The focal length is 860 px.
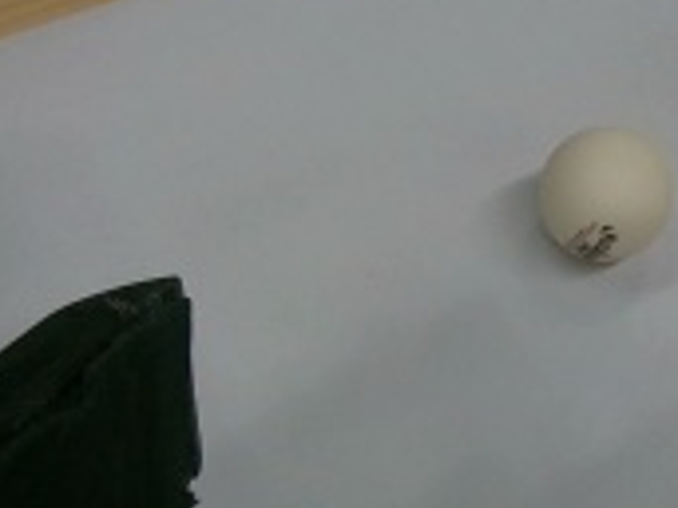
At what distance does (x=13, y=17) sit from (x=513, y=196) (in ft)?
0.707

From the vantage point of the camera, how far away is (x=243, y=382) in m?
0.249

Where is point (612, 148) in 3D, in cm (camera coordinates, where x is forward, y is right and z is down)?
(23.9, 7.8, -3.0)

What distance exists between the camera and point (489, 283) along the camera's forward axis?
26.0cm

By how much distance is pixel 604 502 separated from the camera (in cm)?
21.9

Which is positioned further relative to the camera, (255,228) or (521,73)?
(521,73)

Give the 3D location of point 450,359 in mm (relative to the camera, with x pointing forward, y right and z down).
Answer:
(248, 33, 30)

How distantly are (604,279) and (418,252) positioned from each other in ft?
0.192

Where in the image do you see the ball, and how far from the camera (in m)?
[608, 200], 0.235 m

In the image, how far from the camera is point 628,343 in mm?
245

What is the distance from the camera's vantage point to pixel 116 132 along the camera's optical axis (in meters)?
0.305

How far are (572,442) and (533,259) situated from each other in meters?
0.061

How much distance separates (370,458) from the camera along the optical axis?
9.19 inches

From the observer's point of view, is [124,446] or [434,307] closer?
[124,446]

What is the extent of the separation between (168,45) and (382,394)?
0.157 metres

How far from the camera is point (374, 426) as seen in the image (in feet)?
0.781

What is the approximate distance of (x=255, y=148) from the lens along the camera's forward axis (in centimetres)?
29.7

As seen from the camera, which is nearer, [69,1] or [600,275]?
[600,275]
